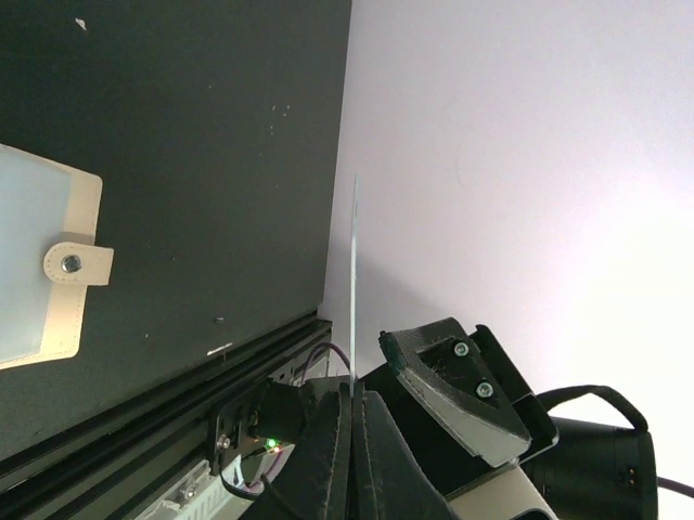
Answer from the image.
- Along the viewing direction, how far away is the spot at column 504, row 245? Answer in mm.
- about 715 mm
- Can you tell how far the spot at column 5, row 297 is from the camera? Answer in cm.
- about 19.5 cm
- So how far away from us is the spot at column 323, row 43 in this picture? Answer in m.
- about 0.581 m
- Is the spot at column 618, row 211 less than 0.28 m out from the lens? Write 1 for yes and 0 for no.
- 0
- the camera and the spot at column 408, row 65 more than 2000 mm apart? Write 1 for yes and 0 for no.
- 0
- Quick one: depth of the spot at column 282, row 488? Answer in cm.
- about 5.5 cm
